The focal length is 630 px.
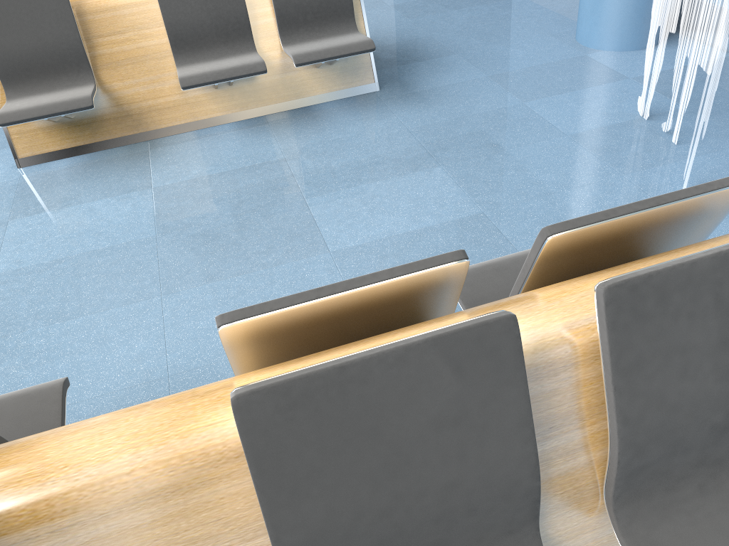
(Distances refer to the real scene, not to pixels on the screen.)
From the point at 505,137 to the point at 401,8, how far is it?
269cm

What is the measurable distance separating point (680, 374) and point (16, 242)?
9.91ft

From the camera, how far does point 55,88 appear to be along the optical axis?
144 inches

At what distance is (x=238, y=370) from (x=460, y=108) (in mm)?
2937

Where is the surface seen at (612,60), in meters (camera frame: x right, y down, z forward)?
(1.65, -1.42, 4.20)

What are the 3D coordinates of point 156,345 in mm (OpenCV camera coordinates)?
(-792, 279, 2411)

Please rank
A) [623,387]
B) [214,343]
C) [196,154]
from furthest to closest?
[196,154], [214,343], [623,387]

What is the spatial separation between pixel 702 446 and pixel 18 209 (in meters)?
3.35

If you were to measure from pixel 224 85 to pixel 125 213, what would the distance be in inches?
45.9

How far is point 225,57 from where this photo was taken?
3.82 meters

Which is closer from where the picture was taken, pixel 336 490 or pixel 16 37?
pixel 336 490

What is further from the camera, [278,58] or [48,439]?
[278,58]

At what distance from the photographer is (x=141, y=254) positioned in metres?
2.92

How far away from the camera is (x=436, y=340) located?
103cm

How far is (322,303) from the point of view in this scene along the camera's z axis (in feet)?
3.81

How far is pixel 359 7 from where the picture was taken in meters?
4.00

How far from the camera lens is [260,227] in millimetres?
2995

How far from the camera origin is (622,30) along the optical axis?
166 inches

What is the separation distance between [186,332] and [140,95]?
6.57 ft

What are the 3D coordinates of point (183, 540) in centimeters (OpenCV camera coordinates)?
(-31, 46, 108)

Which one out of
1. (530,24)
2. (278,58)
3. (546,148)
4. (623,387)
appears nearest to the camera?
(623,387)

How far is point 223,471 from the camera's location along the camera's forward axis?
1.07 metres

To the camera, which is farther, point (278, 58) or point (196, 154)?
point (278, 58)
